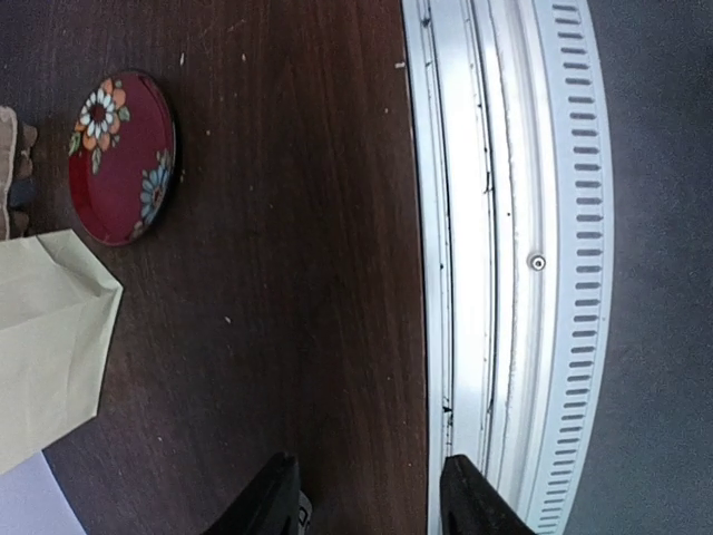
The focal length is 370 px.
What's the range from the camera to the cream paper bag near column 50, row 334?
The camera is 23.8cm from the cream paper bag near column 50, row 334.
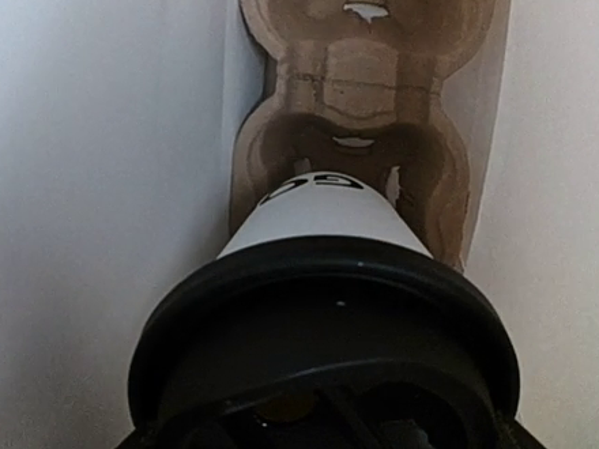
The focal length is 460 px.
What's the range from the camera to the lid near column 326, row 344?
The camera is 7.1cm from the lid near column 326, row 344.
